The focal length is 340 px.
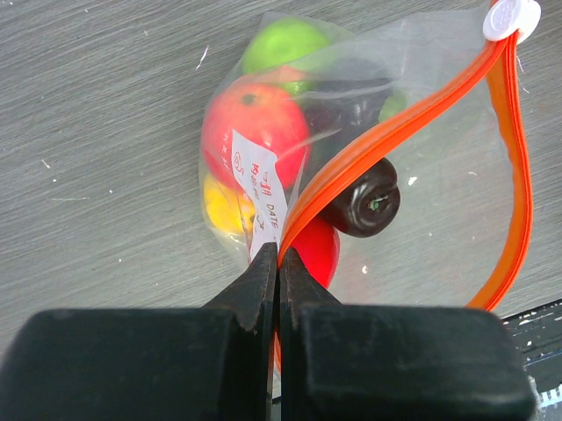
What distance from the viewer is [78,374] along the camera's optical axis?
0.03 metres

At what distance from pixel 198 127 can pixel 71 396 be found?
329 mm

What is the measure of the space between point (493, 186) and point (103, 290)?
0.43 m

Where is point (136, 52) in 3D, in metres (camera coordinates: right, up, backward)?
(-0.136, 0.151, -0.321)

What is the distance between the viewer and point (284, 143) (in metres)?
0.22

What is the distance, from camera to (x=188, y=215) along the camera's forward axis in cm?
35.4

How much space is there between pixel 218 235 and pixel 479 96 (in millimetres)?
298

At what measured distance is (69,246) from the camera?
35.5 cm

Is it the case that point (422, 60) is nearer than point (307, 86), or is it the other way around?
point (307, 86)

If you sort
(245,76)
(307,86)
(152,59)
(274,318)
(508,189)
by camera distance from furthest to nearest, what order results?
(508,189) → (152,59) → (307,86) → (245,76) → (274,318)

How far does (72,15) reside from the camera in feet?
1.02

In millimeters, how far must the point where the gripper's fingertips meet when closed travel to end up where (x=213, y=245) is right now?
223

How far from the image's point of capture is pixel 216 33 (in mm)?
320

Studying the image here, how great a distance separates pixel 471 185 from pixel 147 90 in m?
0.34

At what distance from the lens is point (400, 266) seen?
37.5 cm

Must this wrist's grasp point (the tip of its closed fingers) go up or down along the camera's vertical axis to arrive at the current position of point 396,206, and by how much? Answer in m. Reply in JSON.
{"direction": "up", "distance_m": 0.021}

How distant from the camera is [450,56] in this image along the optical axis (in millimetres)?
332

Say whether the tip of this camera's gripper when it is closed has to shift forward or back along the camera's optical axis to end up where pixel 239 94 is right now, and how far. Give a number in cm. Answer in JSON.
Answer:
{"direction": "forward", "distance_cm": 8.6}

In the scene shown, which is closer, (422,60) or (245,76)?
(245,76)

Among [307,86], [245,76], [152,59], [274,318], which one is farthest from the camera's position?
[152,59]

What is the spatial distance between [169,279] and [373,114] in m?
0.27

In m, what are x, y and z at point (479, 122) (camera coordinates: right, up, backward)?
(0.201, 0.092, -0.347)

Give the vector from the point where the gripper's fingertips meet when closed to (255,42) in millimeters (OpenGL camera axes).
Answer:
(-18, 152, -122)

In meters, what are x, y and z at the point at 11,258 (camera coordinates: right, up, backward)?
(-0.281, -0.048, -0.355)

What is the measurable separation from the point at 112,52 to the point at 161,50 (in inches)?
1.78

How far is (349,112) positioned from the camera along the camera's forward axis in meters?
0.32

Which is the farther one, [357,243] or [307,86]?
[357,243]
